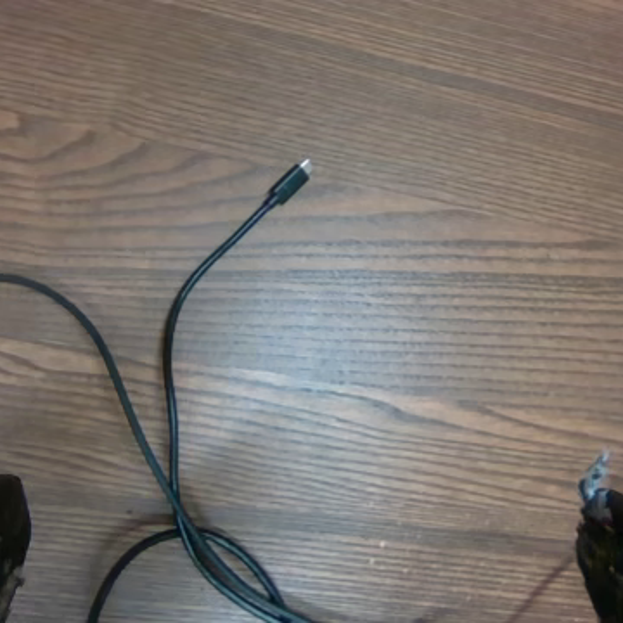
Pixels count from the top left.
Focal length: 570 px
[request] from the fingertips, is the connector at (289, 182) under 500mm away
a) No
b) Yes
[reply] b) Yes
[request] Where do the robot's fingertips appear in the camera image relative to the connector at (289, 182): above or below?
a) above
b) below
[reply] b) below
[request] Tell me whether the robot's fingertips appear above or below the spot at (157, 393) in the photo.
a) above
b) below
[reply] b) below
